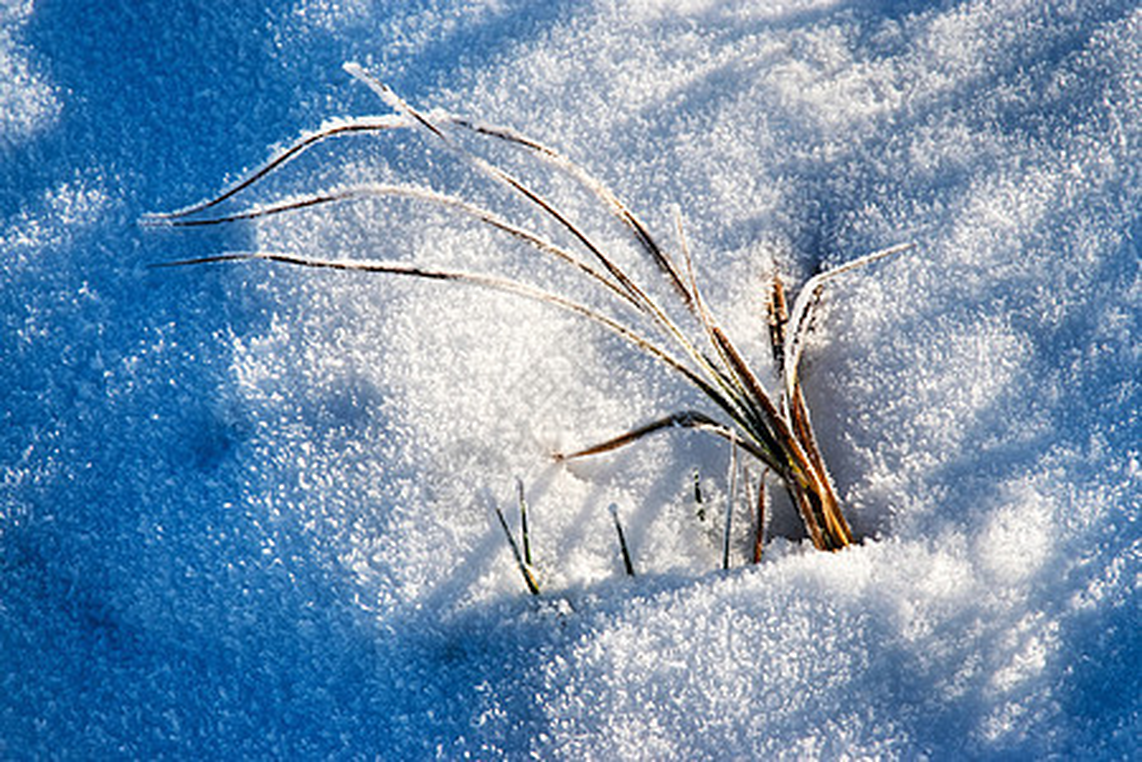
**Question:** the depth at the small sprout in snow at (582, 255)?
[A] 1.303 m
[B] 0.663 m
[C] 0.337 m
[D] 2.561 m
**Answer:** [C]

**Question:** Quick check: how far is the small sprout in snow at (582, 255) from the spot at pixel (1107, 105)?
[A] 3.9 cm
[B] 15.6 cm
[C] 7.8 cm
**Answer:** [B]

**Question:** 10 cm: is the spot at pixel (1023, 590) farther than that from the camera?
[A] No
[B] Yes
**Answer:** [B]

